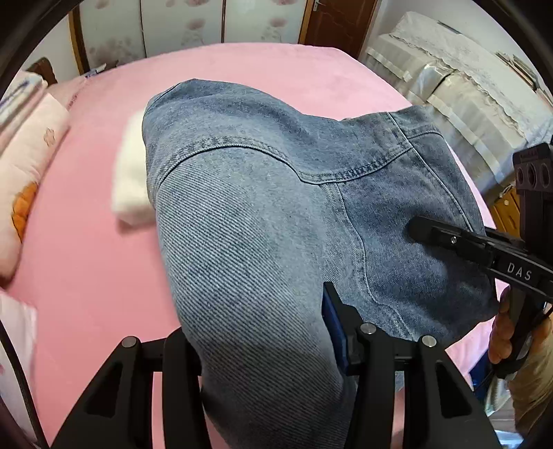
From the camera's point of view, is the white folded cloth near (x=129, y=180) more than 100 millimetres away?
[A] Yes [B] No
A
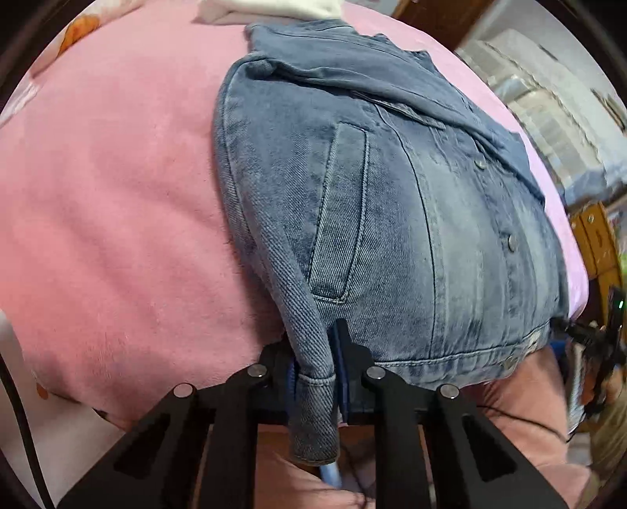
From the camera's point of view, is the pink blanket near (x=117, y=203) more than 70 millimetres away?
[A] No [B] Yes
B
